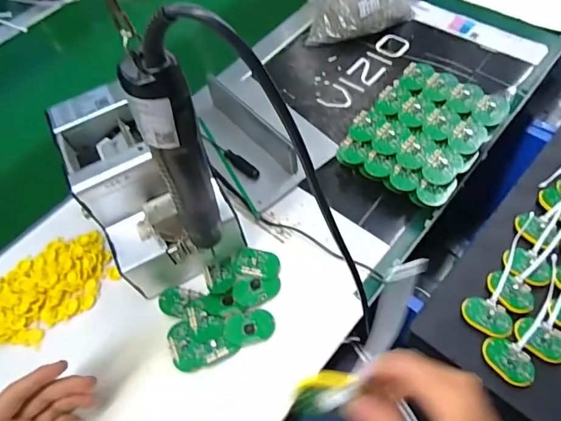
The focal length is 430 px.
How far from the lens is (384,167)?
1.633 feet

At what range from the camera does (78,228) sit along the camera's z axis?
1.838 ft

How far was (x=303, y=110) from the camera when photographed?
0.60 meters

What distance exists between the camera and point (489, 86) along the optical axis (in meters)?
0.59

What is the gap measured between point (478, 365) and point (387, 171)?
242mm

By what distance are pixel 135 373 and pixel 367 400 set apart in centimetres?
24.6

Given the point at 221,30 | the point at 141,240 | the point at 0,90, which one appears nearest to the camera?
the point at 221,30

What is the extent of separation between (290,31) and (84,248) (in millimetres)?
467

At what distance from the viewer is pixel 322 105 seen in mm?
608

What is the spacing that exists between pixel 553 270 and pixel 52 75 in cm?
99.2

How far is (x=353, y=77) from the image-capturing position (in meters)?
0.63

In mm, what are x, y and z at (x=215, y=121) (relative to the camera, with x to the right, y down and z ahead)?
(-92, -125, 597)

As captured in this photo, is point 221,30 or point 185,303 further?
point 185,303

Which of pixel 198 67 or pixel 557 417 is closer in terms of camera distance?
pixel 557 417

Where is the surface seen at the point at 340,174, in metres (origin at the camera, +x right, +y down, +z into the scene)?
(0.075, -0.045, 0.534)

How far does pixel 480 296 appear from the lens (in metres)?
0.51

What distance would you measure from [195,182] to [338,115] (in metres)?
0.32

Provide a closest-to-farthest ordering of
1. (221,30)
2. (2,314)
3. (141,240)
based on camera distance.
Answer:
(221,30) < (141,240) < (2,314)

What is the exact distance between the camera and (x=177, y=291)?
461 mm

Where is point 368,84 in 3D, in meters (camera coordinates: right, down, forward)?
(0.129, -0.185, 0.622)

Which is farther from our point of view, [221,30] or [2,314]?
[2,314]

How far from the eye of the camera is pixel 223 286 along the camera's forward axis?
0.46 m

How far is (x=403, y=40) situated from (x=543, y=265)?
37.9cm
